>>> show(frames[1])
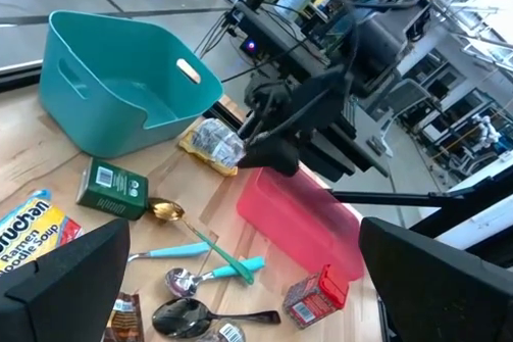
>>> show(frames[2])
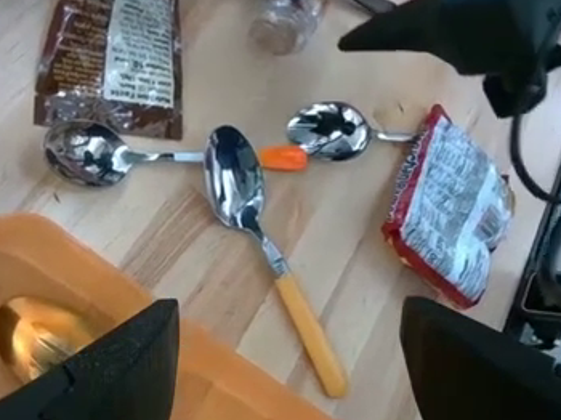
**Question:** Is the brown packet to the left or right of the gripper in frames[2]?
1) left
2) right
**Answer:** 1) left

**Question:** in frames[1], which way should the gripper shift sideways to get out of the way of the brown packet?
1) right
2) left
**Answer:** 1) right

